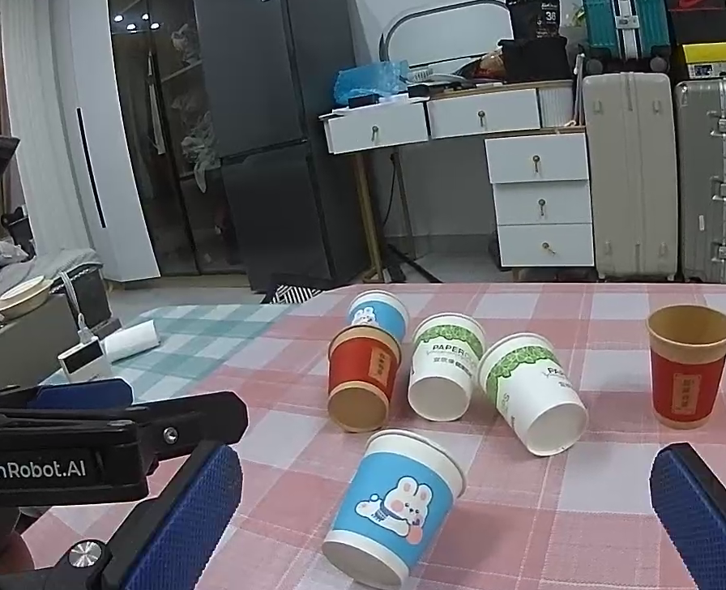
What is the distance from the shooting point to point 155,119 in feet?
8.265

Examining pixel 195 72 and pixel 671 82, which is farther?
pixel 195 72

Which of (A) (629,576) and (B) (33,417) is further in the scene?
(A) (629,576)

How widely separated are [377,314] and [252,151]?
1.822 metres

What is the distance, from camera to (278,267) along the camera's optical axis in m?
2.344

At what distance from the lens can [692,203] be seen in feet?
4.544

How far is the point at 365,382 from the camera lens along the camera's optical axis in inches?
17.12

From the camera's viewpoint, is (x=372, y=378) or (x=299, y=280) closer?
(x=372, y=378)

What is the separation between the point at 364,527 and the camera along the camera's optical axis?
0.270 m

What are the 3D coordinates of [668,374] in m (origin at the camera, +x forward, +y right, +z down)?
(0.331, 0.236, 0.061)

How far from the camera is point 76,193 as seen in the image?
3.090 meters

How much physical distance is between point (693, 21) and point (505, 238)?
3.634 ft

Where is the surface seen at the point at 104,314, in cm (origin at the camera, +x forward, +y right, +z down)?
(172.1, -99.4, 6.3)

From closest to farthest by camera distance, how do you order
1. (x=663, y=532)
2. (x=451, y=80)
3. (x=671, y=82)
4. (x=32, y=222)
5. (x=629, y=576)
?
(x=629, y=576) < (x=663, y=532) < (x=671, y=82) < (x=451, y=80) < (x=32, y=222)

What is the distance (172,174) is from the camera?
8.686 feet

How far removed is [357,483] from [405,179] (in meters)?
2.247

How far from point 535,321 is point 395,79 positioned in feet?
5.882

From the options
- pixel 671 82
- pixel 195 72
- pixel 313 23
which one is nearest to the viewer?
pixel 671 82

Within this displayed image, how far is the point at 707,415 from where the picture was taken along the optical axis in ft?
1.097

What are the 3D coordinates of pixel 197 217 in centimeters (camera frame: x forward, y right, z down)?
(268.1, -94.3, -43.3)

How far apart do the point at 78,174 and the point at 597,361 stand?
11.606 feet

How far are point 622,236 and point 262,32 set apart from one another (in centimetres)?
167.6

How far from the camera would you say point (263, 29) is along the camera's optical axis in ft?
6.216
